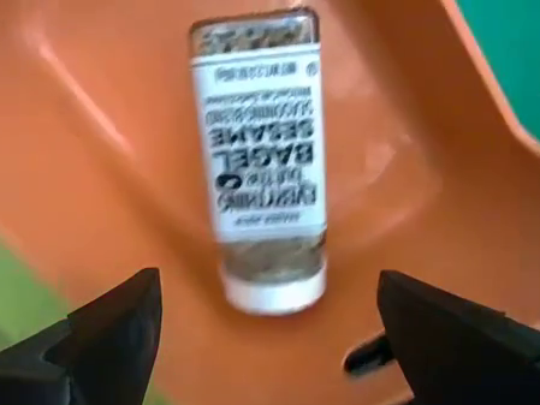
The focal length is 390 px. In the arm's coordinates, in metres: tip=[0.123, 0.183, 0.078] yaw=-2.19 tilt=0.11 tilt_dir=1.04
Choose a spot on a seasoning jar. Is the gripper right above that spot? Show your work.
Seasoning jar: at (260, 168)
Going straight down, the gripper lands at: (275, 232)
Offset right in the image ≈ -0.006 m
Offset up in the image ≈ 0.024 m
Image right, in the arm's axes = (cos(yaw), sin(yaw)) = (cos(-2.19), sin(-2.19)) = (-0.580, -0.814)
Image up, in the arm's axes = (-sin(yaw), cos(yaw)) = (0.814, -0.580)
Move = offset right · image right + offset up · image up = -0.006 · (-0.580, -0.814) + 0.024 · (0.814, -0.580) = (0.023, -0.009) m
Target = tip + move = (0.123, 0.183) + (0.023, -0.009) = (0.146, 0.174) m
Distance to move = √(0.023² + (-0.009)²) = 0.025 m
Lined up (within 0.02 m)? 0.025 ≥ 0.02, so no
